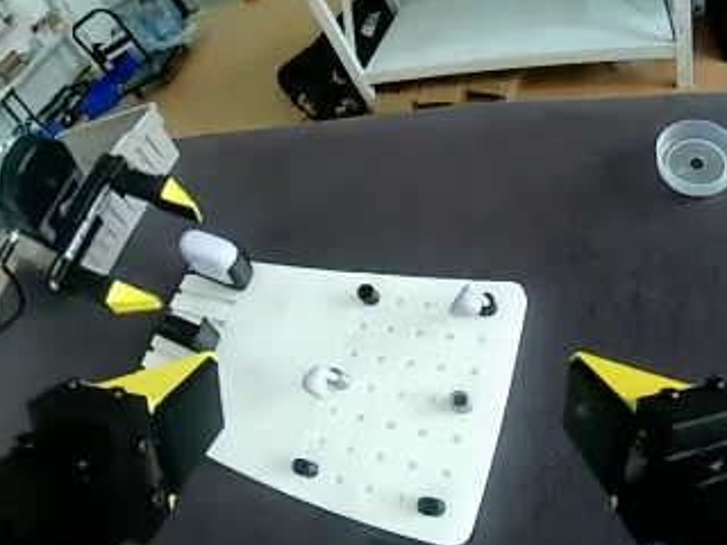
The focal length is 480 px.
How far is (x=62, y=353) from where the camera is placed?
0.47 metres

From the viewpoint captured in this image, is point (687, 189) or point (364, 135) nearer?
point (687, 189)

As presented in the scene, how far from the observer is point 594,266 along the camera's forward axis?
271 mm

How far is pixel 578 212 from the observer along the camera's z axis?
29.5 centimetres

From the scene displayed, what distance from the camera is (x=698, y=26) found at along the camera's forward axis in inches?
49.24

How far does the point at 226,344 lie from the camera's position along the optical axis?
1.184ft

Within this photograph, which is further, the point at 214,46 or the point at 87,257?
the point at 214,46

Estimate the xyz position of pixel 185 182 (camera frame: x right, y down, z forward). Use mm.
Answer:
(-214, -101, 540)

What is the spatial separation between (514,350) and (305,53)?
76.63 inches

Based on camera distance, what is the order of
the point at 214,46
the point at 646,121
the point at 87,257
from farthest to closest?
the point at 214,46
the point at 87,257
the point at 646,121

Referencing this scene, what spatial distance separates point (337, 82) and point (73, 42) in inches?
139.80

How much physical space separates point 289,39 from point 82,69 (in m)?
2.65

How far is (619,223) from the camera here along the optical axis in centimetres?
27.7

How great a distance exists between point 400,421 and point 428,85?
1.59 meters

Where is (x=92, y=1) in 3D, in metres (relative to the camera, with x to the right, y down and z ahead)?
(-2.845, -2.573, 3.718)

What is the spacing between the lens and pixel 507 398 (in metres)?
0.25

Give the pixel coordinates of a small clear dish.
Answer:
(698, 153)

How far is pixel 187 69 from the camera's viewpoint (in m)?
3.04
